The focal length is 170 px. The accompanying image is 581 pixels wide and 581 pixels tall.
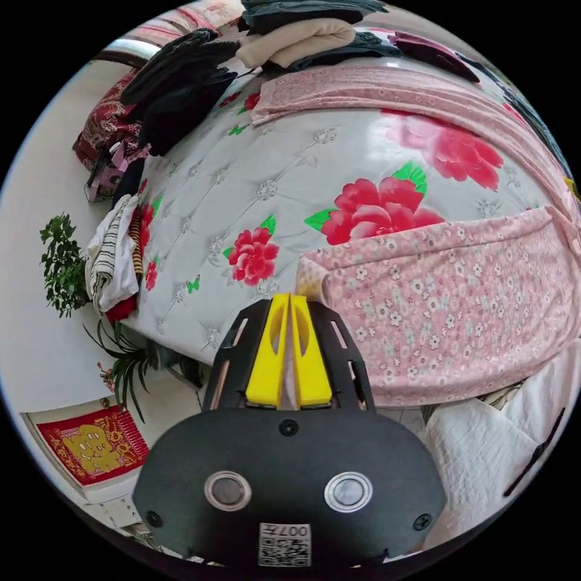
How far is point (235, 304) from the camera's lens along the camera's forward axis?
0.759 feet

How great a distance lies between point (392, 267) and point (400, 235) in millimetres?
35

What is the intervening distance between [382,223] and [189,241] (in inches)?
12.73

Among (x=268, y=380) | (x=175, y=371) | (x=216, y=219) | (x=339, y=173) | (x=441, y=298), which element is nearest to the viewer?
(x=268, y=380)

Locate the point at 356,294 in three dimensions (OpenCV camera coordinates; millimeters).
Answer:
(65, -1, 167)

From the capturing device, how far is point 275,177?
213 mm

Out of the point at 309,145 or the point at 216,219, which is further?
the point at 216,219

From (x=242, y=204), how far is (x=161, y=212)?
30.9 centimetres

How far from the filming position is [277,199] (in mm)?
211

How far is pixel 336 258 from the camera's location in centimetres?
17.4

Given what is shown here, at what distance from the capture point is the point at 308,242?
19.4cm

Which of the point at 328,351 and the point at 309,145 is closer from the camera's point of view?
the point at 328,351

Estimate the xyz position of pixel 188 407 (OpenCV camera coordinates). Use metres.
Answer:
(-1.082, 1.168, 1.360)

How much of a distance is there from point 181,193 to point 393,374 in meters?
0.515

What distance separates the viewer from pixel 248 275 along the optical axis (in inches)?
8.89

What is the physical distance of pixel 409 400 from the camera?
136 millimetres

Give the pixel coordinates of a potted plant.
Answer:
(60, 265)

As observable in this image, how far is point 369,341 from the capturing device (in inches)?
6.27
